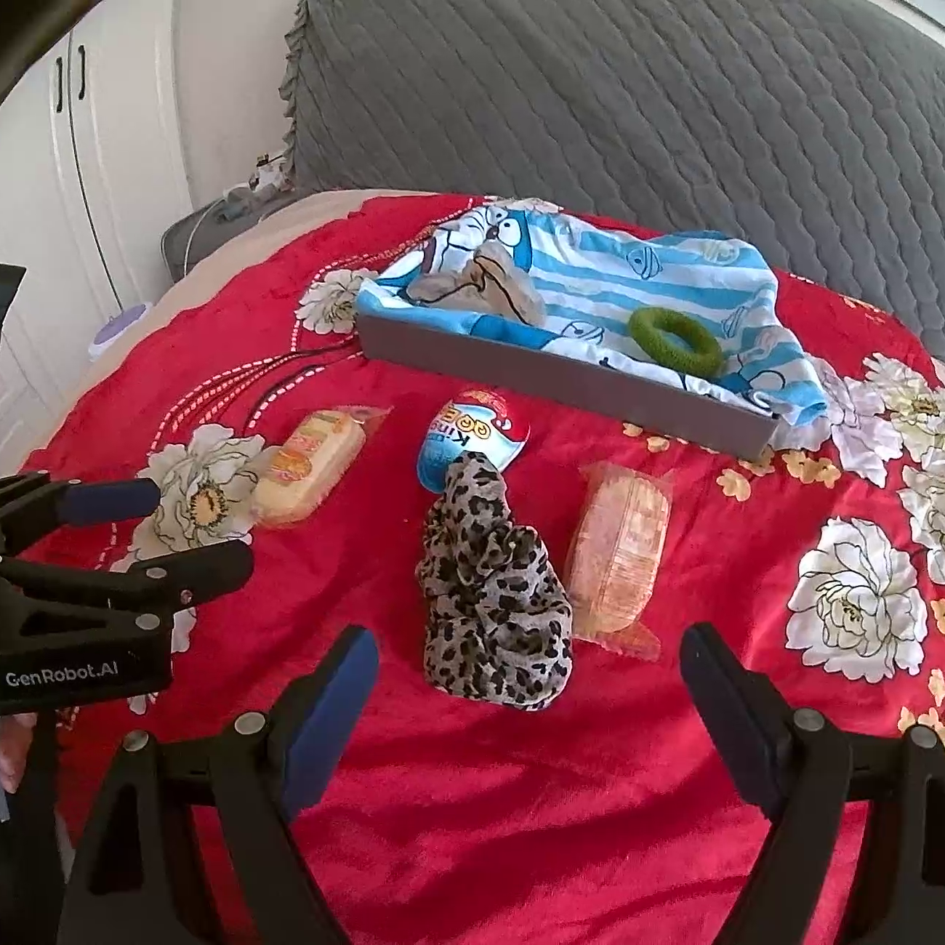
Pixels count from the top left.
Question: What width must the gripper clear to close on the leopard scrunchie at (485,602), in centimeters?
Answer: About 5.6 cm

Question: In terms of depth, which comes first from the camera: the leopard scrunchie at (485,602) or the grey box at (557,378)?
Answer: The leopard scrunchie

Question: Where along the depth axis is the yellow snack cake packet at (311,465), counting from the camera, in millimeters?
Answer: About 221 mm

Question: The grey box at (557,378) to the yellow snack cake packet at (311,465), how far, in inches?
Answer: About 6.2 in

